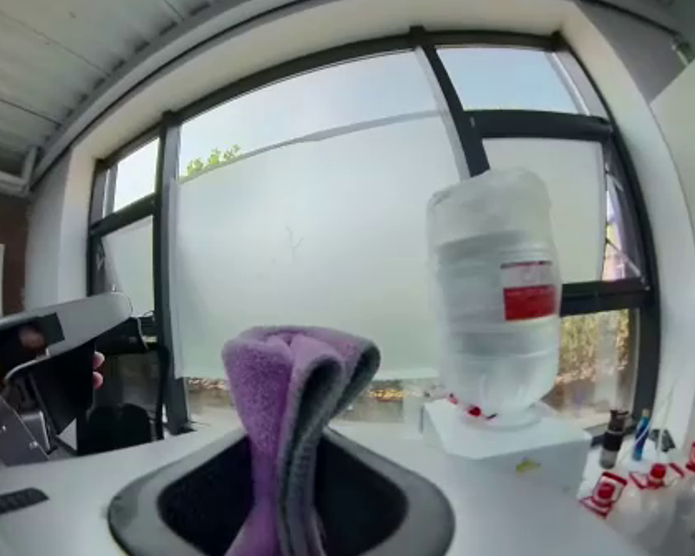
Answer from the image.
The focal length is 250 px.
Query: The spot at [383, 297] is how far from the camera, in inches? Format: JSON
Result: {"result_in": 43.6}
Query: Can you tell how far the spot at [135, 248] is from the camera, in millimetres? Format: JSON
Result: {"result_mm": 1391}
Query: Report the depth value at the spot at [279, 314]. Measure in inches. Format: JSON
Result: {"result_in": 46.0}
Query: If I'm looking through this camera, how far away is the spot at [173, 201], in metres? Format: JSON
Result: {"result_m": 1.341}
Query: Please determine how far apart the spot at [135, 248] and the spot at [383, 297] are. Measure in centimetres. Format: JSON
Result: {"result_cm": 172.3}
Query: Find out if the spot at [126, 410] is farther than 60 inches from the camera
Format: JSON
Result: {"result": false}
